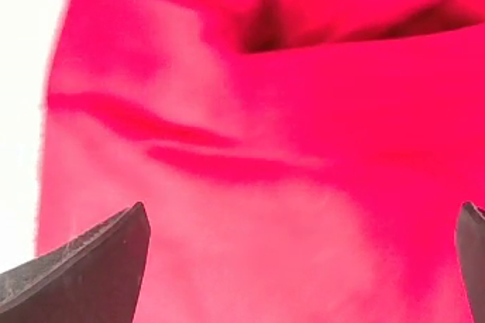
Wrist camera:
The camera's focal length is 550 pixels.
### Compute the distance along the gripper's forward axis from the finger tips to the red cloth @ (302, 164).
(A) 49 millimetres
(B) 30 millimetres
A

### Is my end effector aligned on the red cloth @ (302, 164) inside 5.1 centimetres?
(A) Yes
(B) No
A

